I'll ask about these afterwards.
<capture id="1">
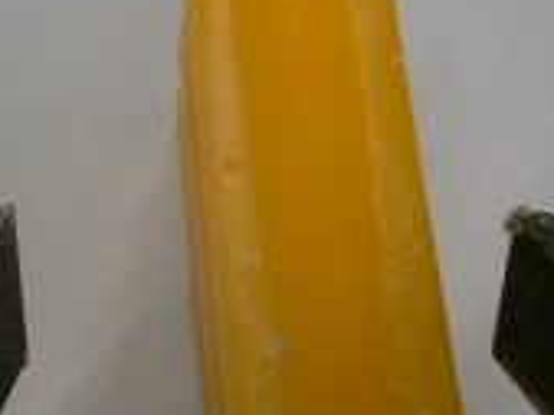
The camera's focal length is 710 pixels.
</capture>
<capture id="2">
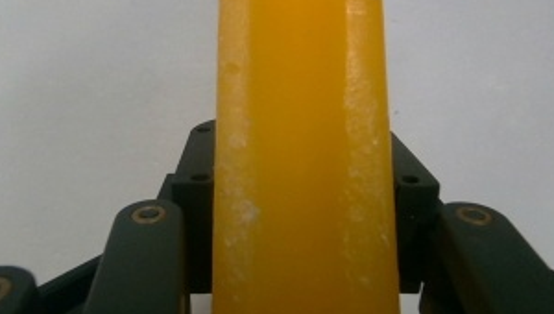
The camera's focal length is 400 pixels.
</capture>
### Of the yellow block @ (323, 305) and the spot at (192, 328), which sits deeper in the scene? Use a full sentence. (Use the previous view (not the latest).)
Out of the yellow block @ (323, 305) and the spot at (192, 328), the one further from the camera is the spot at (192, 328).

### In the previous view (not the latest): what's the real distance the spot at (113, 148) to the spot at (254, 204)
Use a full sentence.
Between the spot at (113, 148) and the spot at (254, 204), the distance is 3.2 in.

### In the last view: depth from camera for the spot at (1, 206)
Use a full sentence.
The estimated depth of the spot at (1, 206) from the camera is 5.7 in.

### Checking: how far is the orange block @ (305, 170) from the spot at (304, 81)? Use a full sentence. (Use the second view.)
The orange block @ (305, 170) and the spot at (304, 81) are 0.7 in apart.

